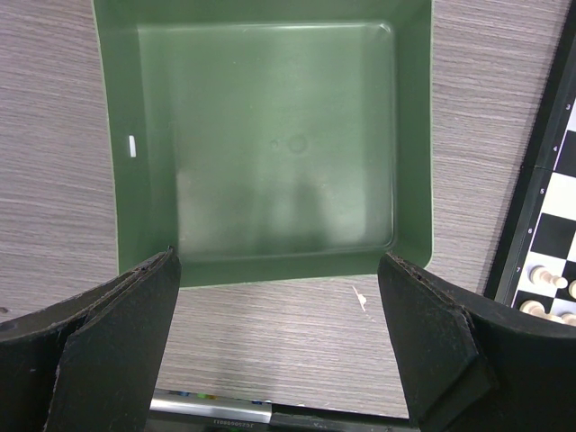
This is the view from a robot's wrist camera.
### Find the depth of the green tray at <270, 144>. Use m. Just the number.
0.268

### Which is the far one, pixel <55, 343> or pixel <104, 173>?
pixel <104, 173>

### Give me the range from the camera to pixel <82, 64>. Use m. Just the number.
0.255

### Compare the depth of pixel <63, 199> and pixel <491, 349>; which is closer to the camera?
pixel <491, 349>

### i need the depth for pixel <88, 95>
Use m. Just the number.
0.258

